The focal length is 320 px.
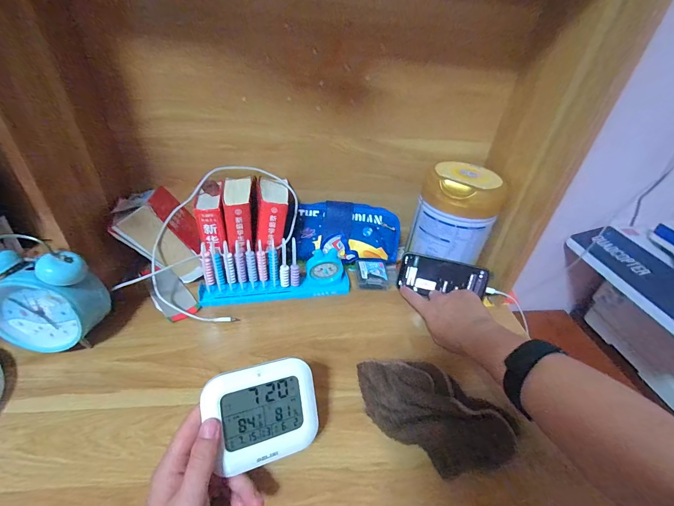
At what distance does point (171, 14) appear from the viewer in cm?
42.4

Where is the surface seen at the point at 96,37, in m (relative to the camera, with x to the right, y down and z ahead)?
(-0.317, -0.283, 0.415)

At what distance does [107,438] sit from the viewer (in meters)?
0.343

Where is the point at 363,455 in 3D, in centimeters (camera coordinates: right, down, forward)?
(2.9, 22.4, 34.9)

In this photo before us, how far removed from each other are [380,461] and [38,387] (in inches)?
16.40

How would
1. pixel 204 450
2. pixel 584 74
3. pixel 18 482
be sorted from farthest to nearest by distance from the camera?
pixel 584 74 → pixel 18 482 → pixel 204 450

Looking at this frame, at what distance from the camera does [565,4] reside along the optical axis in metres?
0.410

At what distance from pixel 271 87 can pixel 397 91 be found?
0.195 meters

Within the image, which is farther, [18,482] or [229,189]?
[229,189]

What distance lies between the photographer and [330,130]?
527 mm

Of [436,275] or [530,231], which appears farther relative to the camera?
[436,275]

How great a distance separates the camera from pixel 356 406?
1.287ft

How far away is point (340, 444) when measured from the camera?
35.7 centimetres

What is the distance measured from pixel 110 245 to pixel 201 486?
39.5 centimetres

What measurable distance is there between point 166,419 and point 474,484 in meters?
0.344

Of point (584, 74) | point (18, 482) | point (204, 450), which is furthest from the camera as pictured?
point (584, 74)

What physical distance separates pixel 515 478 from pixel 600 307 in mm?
760

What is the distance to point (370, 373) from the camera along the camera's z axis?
16.18 inches

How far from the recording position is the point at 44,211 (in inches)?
14.85

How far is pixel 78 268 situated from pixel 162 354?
5.90 inches

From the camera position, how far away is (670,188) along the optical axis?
1.114 meters

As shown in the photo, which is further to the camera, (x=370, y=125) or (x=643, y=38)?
(x=370, y=125)

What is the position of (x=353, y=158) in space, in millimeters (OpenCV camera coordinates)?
(29, -168, 560)
